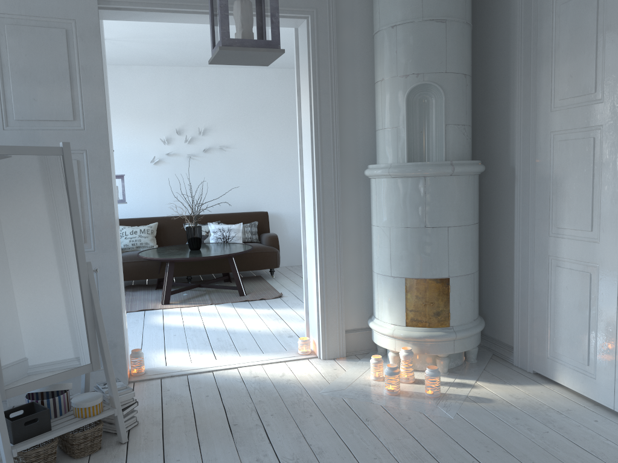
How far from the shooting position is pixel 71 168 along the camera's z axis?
2.63m

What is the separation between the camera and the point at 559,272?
308 cm

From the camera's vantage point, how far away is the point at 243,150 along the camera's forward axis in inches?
294

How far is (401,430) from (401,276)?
100 cm

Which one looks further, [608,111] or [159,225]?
[159,225]

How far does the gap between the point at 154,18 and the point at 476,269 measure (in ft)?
8.55

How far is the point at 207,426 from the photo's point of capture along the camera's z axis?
9.21ft

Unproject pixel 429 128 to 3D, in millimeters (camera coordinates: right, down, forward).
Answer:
(755, -711, 3355)

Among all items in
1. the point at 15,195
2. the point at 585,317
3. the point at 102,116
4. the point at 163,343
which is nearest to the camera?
the point at 15,195

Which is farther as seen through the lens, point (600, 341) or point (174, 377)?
point (174, 377)

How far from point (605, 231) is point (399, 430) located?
4.79 ft

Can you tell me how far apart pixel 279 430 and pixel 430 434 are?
2.46ft

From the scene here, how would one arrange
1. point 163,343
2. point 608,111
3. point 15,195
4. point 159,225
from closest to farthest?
point 15,195, point 608,111, point 163,343, point 159,225

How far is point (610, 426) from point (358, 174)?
6.91 feet

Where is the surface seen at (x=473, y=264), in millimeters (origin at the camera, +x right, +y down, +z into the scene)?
(1047, 147, 3408)

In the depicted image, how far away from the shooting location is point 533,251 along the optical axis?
328cm

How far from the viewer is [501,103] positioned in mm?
3570

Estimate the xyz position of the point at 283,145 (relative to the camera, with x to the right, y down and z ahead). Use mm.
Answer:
(-356, -1363, 7613)

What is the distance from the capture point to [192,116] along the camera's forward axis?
23.7 ft

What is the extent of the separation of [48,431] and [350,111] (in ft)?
8.58

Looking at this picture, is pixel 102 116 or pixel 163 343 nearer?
pixel 102 116

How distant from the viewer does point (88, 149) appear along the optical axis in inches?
124

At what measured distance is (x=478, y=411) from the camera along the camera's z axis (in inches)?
113
